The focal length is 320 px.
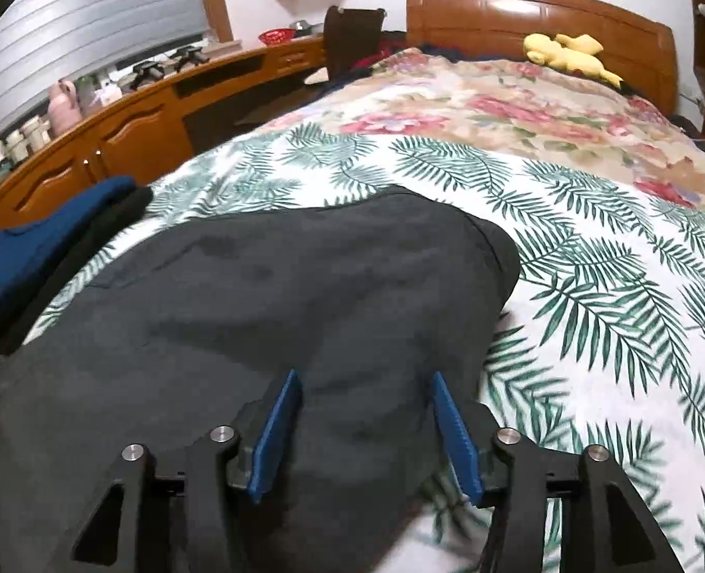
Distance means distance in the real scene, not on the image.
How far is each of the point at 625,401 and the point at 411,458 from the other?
0.160m

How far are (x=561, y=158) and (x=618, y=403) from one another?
41.8 centimetres

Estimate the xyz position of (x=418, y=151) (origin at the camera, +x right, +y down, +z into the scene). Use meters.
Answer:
(0.098, -0.202, 0.437)

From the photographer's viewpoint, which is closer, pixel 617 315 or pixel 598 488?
pixel 598 488

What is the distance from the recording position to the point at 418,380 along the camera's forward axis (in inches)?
4.51

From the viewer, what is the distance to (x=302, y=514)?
0.084 metres

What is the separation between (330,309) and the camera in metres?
0.132

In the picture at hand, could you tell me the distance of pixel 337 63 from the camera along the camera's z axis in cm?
103.5

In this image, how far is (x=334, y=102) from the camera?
2.705ft

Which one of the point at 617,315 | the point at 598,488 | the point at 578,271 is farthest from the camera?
the point at 578,271

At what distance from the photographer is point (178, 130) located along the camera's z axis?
986 millimetres

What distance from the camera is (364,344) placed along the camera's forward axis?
12.1 cm

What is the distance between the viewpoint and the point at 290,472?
0.088 metres

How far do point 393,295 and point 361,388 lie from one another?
0.042 metres

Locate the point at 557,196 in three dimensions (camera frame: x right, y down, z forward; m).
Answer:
(0.248, -0.110, 0.315)

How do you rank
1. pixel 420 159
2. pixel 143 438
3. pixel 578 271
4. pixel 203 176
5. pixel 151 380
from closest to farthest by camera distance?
pixel 143 438 < pixel 151 380 < pixel 578 271 < pixel 420 159 < pixel 203 176

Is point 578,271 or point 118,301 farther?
point 578,271

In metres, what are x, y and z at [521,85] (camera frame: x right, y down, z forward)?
(0.619, -0.754, 0.877)

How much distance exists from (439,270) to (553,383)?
114 millimetres

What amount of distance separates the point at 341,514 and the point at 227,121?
1.520 meters

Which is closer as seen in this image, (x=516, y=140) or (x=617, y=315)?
(x=617, y=315)

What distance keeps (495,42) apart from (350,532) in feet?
5.815

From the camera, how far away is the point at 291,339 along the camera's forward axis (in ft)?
0.414
